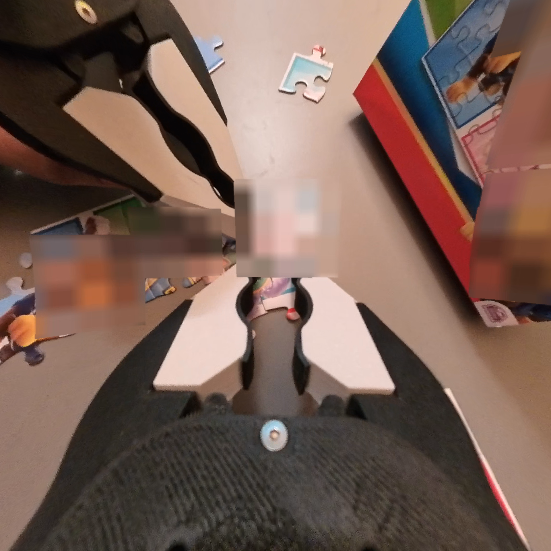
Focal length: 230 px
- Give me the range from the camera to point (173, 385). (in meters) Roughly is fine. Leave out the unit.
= 0.06
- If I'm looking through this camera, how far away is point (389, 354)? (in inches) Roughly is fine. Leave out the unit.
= 3
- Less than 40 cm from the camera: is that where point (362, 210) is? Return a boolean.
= True
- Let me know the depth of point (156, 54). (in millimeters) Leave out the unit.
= 101
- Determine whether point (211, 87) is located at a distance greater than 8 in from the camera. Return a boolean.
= False
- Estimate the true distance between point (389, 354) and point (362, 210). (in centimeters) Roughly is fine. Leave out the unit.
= 12
